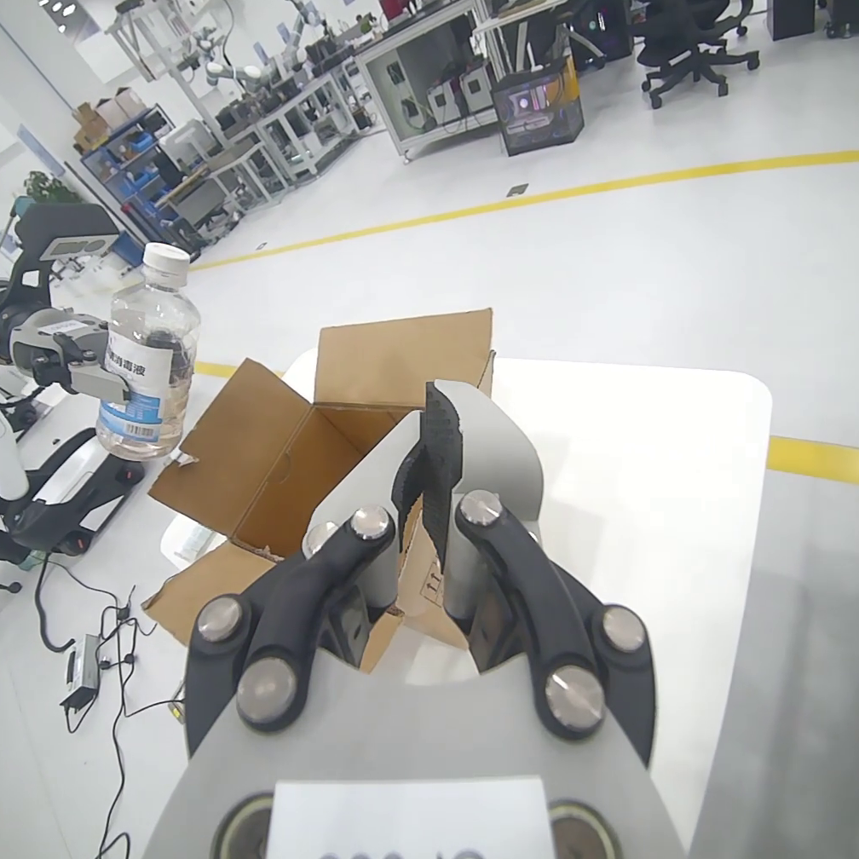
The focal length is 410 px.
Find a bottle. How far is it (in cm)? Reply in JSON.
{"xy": [152, 321], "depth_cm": 30.0}
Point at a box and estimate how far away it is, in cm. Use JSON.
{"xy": [265, 452], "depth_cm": 59.7}
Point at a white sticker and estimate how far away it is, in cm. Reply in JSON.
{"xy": [466, 827], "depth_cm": 4.4}
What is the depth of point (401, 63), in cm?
311.2
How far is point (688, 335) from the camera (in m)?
1.37
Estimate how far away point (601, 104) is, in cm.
275.2
